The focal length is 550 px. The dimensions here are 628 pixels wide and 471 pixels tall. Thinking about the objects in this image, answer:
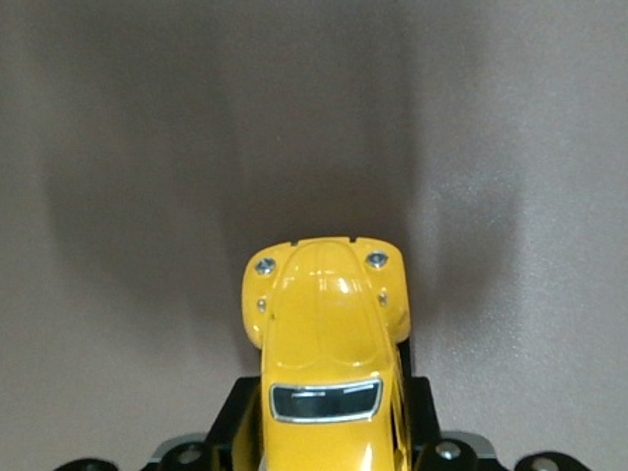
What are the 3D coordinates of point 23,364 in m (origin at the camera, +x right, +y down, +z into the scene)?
(-0.094, 0.042, 0.189)

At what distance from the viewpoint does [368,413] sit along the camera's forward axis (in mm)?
130

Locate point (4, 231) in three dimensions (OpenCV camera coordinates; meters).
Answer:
(-0.096, -0.001, 0.180)

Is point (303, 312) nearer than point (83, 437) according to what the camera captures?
Yes

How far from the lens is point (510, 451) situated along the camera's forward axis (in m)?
0.173

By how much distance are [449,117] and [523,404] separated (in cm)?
9.3

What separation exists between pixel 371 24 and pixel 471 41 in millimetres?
29

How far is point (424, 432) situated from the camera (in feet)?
0.419

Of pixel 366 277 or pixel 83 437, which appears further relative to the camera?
pixel 83 437

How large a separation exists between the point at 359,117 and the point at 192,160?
0.052m

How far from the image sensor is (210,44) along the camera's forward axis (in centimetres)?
15.7

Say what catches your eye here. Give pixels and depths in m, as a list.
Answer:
- car (325, 330): 0.136 m

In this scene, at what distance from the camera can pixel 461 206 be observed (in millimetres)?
158

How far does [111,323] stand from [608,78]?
0.168 meters

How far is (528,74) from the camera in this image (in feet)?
0.481

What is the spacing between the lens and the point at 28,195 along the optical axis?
6.91 inches

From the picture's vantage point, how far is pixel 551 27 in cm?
14.3
